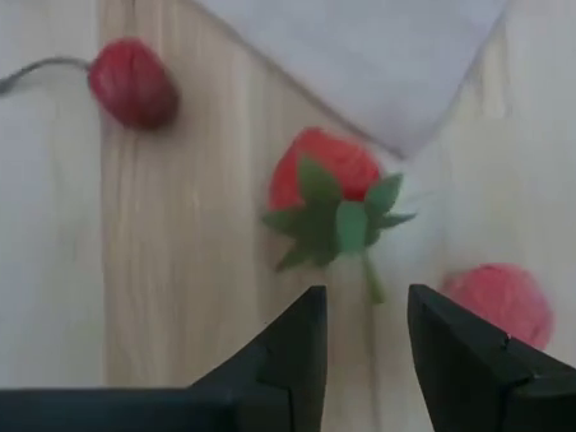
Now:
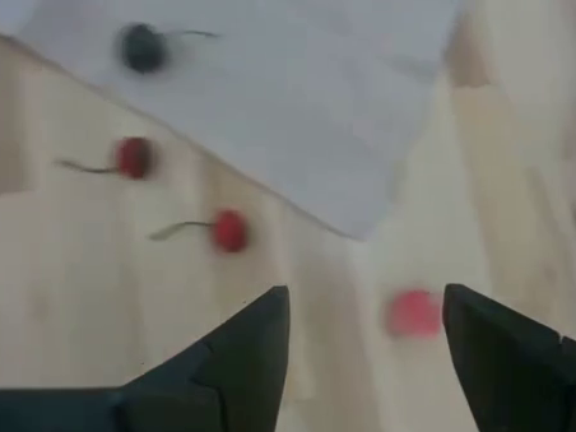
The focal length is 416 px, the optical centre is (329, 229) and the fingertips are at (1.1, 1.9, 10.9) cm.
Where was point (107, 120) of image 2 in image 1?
out of view
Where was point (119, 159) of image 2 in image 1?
out of view
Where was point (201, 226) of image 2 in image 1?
[81, 69]
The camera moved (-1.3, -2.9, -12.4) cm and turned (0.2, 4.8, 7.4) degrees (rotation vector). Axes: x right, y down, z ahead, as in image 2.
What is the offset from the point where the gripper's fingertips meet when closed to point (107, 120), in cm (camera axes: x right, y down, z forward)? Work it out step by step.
Match in image 1: out of view, so can't triangulate
Depth by eye ≈ 23.6 cm
Right of the camera ≈ -12.7 cm
Down from the camera ≈ -6.3 cm
Offset = (right, down, depth) - fingertips = (-12.7, -6.3, 23.6) - (1.1, 1.9, 10.9) = (-13.8, -8.2, 12.7) cm
Would the fingertips close on that exact spot? no
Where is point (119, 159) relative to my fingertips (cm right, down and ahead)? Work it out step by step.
Match in image 1: out of view, so can't triangulate
Depth by eye ≈ 22.4 cm
Right of the camera = (x - centre x) * depth / focal length = (119 - 329) * 22.4 / 416 = -11.3 cm
Down from the camera = (y - centre y) * depth / focal length = (159 - 229) * 22.4 / 416 = -3.8 cm
Offset = (right, down, depth) - fingertips = (-11.3, -3.8, 22.4) - (1.1, 1.9, 10.9) = (-12.4, -5.7, 11.5) cm
Would the fingertips close on that exact spot? no
